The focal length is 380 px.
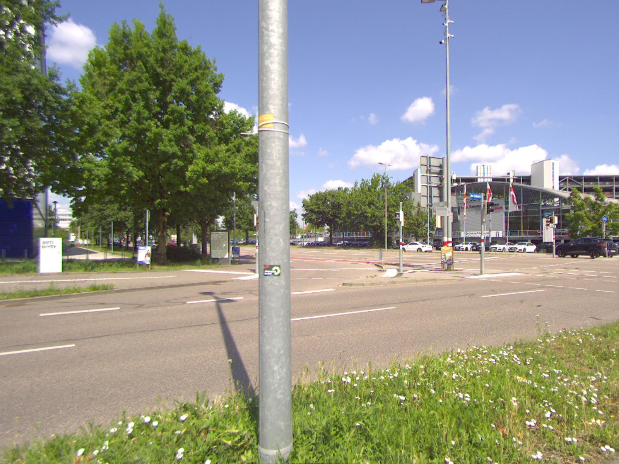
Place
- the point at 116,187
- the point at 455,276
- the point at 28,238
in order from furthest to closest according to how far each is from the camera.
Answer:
1. the point at 28,238
2. the point at 116,187
3. the point at 455,276

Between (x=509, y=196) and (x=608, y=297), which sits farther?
(x=509, y=196)

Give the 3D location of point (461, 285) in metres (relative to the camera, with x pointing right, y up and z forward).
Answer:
(4.64, -1.57, 11.44)

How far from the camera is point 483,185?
1891 inches

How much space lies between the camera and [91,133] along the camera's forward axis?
2056cm

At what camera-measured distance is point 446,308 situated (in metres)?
7.92

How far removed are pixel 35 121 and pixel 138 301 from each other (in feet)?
45.0

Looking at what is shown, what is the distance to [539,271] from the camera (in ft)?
54.0

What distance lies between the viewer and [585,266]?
61.2 ft

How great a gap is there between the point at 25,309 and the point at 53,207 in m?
22.1

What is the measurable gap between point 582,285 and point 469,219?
62.9 m

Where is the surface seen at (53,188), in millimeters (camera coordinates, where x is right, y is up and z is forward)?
(-14751, 2418, 22500)

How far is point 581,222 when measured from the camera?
125 ft

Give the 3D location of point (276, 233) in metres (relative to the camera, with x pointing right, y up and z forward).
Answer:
(-0.19, -0.01, 2.16)

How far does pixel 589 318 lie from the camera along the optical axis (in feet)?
22.2

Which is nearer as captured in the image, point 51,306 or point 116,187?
point 51,306

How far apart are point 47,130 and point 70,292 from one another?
12.6 meters

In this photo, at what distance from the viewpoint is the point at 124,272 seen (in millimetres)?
16588

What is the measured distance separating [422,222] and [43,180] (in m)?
46.6

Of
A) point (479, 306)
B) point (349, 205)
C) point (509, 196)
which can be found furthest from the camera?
point (349, 205)

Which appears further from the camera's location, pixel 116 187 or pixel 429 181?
pixel 116 187

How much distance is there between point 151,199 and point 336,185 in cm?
5227

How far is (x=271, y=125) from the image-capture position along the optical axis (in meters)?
2.12
